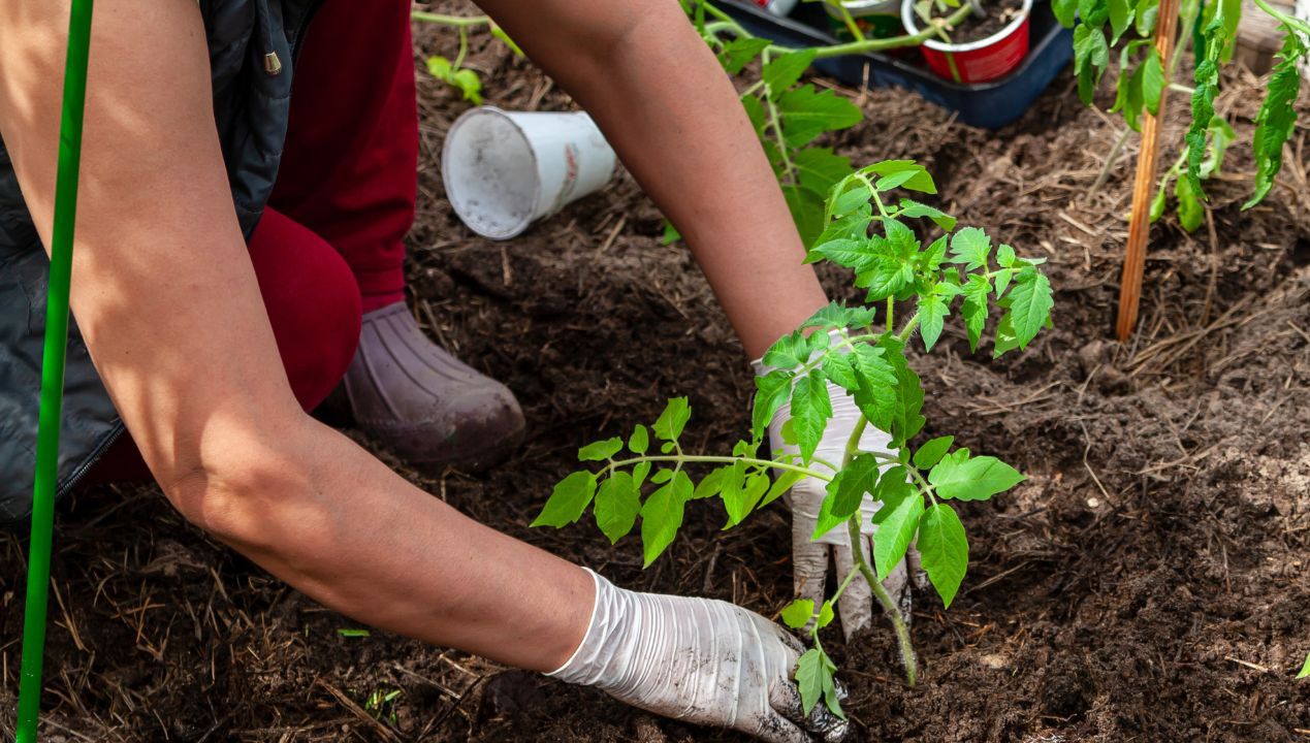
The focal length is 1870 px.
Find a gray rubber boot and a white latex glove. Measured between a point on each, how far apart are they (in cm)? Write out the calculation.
Gray rubber boot: pixel (427, 398), depth ≈ 131.5 cm
White latex glove: pixel (837, 538), depth ≈ 113.3 cm
Difference across the image ≈ 28.3 cm
Depth difference = 131.5 − 113.3 = 18.2 cm
Distance = √(difference across the image² + depth difference²) = √(28.3² + 18.2²) = 33.6 cm
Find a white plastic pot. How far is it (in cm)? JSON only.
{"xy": [520, 166], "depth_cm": 149.4}
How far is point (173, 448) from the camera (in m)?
0.941
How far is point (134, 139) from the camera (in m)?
0.893
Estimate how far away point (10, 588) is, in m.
1.224
